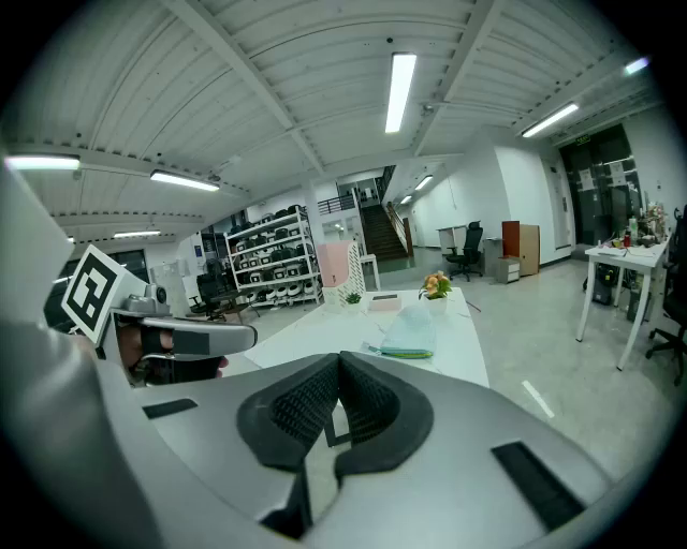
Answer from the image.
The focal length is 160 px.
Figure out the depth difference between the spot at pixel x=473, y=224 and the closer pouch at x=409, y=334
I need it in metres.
2.17 m
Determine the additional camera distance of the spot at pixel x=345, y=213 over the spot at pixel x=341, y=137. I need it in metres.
2.14 m
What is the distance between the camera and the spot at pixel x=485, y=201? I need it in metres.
2.43 m
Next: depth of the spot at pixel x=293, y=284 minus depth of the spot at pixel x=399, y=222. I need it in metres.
-1.25 m
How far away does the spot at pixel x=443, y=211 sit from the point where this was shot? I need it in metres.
3.99 m
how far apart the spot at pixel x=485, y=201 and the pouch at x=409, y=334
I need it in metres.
3.70 m
